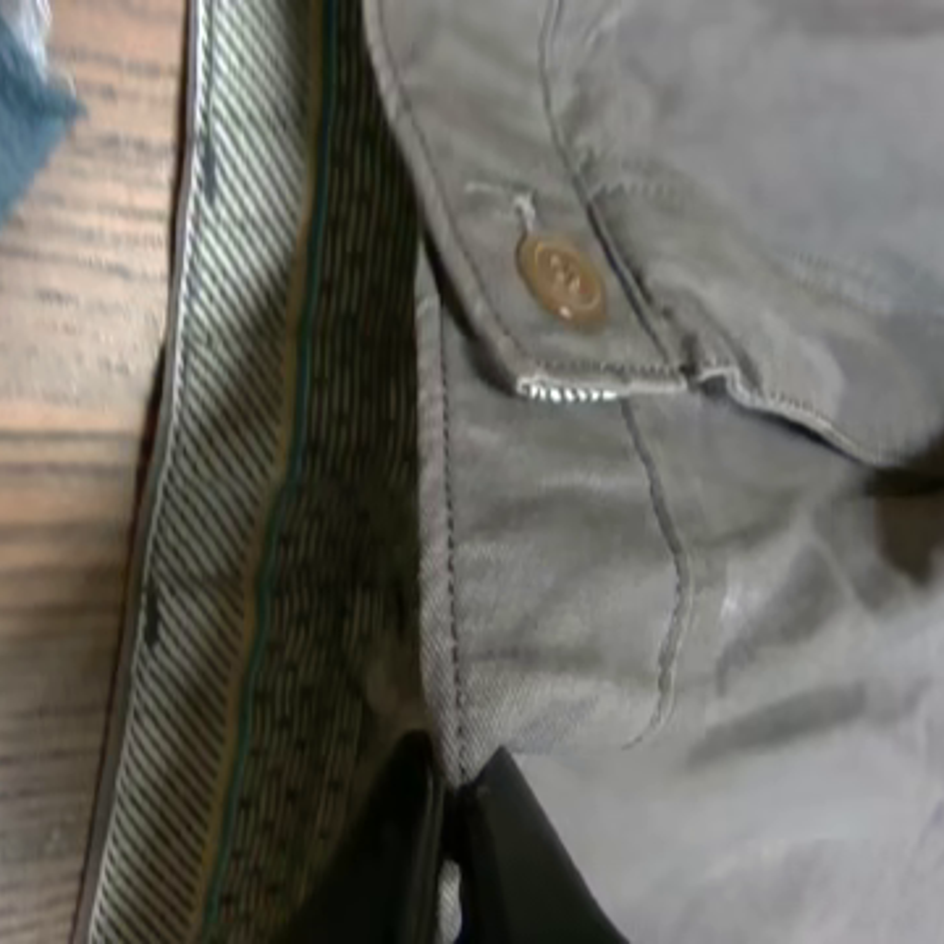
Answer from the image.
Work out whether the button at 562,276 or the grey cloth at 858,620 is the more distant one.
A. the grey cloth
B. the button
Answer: A
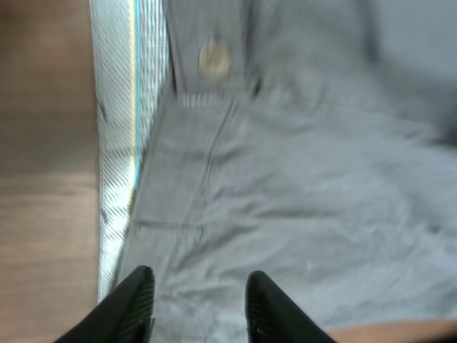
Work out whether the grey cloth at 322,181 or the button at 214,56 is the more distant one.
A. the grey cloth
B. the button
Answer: A
